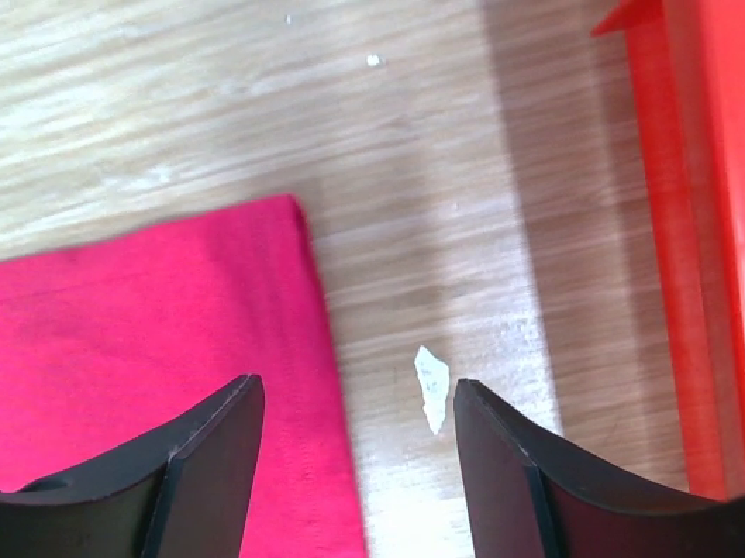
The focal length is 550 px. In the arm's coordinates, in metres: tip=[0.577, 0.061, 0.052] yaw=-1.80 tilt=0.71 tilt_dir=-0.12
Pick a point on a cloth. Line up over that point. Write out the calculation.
Cloth: at (55, 355)
Going straight down, the gripper lands at: (366, 362)
Error right in the picture ≈ -0.107 m
Error up in the picture ≈ 0.000 m
Picture right, in the arm's axes = (cos(yaw), sin(yaw)) = (cos(-1.80), sin(-1.80)) = (-0.227, -0.974)
Picture up, in the arm's axes = (-sin(yaw), cos(yaw)) = (0.974, -0.227)
Move = error right × picture right + error up × picture up = -0.107 × (-0.227, -0.974) + 0.000 × (0.974, -0.227) = (0.024, 0.104) m
Target = tip + move = (0.577, 0.061) + (0.024, 0.104) = (0.601, 0.165) m
Length of the move = √(0.024² + 0.104²) = 0.107 m
Lined up already (within 0.02 m)? 0.107 ≥ 0.02, so no
